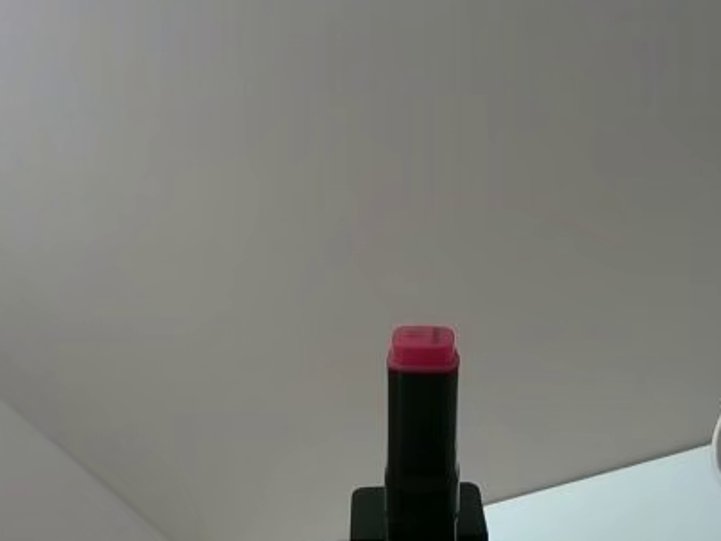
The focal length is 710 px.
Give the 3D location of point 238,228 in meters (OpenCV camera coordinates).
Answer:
(-0.083, -0.029, 0.491)

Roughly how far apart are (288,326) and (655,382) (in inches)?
10.36

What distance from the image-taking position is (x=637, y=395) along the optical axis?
1.438 ft

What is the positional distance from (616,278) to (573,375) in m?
0.09

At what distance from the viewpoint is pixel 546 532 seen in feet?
1.60

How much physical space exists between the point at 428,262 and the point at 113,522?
1.991 ft

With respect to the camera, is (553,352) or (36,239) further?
(36,239)

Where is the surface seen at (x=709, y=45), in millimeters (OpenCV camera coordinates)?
(150, -97, 297)

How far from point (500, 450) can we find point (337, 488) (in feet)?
0.64

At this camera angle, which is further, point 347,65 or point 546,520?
point 546,520

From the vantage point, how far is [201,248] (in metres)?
0.52

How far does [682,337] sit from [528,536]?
0.20m

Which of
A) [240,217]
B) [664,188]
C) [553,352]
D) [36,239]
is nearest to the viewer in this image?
[664,188]

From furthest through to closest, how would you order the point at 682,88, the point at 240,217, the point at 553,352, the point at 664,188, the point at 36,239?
1. the point at 36,239
2. the point at 240,217
3. the point at 553,352
4. the point at 664,188
5. the point at 682,88

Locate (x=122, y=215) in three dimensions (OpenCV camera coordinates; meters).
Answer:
(-0.176, -0.040, 0.535)

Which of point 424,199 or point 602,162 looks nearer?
point 602,162

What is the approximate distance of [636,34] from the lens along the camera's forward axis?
307 millimetres

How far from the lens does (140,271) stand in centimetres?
56.7

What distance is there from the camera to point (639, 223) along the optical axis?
14.32 inches

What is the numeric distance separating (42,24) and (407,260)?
26.8 centimetres

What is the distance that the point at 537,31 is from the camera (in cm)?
32.4

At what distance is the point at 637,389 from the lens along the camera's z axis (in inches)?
17.18

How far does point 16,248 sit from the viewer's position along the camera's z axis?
2.038 feet
